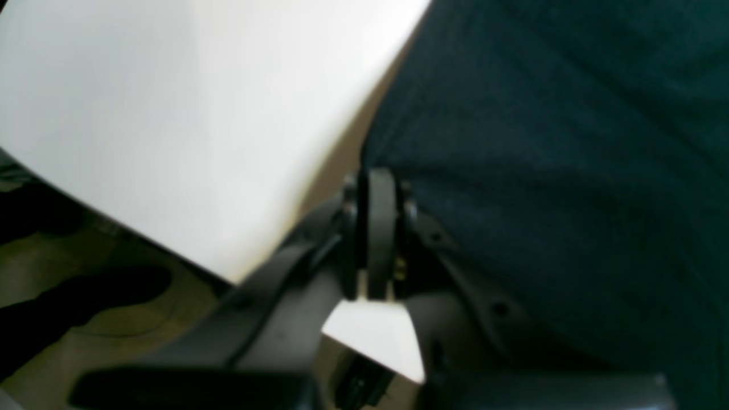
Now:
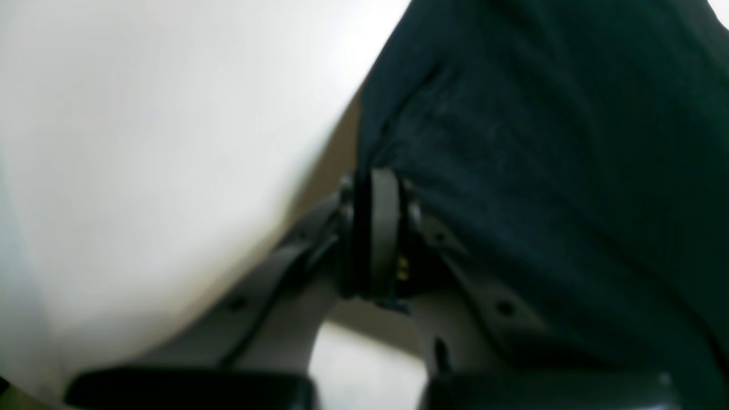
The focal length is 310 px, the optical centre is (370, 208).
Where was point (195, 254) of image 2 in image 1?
[333, 119]
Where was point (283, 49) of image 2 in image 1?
out of view
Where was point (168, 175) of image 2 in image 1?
[319, 37]
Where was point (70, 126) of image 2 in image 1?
out of view
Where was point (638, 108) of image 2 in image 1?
out of view
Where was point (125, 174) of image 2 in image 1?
[282, 32]
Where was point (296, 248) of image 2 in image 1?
on the gripper
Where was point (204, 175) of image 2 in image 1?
[351, 40]
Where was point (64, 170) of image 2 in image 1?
[232, 23]
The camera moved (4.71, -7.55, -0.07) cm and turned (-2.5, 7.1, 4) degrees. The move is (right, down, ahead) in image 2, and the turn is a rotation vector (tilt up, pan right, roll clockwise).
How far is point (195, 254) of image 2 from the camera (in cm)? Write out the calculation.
Same point in image 1: (333, 119)
Lens distortion: small
Without the rotation = (333, 119) rotated by (2.5, -7.1, -4) degrees = (286, 106)
Shift in y = 106 - 254 = -148 px
Pixels from centre = 106 - 208 = -102 px
Depth = (focal length * move down - pixels from centre * move ahead) / shift = (310 * (-7.55) - (-102) * (-0.07)) / (-148) = (-2340.5 - 7.14) / (-148) = -2347.64 / (-148) = 15.9 cm
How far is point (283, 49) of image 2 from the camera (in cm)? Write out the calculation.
Same point in image 1: out of view, so can't triangulate
Depth by eye ~ 15.3 cm
